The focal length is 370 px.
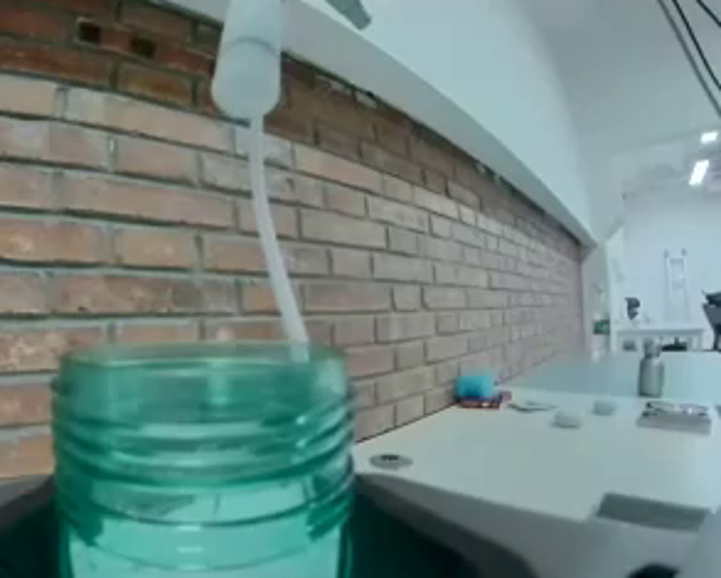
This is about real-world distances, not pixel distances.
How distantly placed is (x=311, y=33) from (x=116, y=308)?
0.50 m

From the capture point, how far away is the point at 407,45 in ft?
2.18

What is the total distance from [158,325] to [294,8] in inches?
18.70

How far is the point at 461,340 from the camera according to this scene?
3.322 feet

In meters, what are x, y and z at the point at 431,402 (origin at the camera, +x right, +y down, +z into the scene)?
(0.170, 0.254, 0.874)

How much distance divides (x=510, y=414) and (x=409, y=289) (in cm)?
36.8

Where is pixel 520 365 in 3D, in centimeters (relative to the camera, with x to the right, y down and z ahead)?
(59.7, 27.1, 142.4)

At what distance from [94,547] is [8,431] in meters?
0.36

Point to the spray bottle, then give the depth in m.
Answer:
(207, 505), 0.053 m

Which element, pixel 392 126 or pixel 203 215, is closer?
pixel 203 215

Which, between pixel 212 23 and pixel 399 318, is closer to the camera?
pixel 212 23

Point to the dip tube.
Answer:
[266,222]

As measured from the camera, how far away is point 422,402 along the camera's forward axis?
84.0 centimetres

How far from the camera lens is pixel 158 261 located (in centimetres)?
39.3

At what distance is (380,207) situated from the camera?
0.77 m

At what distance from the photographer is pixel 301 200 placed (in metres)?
0.60

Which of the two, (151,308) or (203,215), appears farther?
(203,215)

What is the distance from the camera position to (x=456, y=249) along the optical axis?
3.375 ft

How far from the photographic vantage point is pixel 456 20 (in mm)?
952
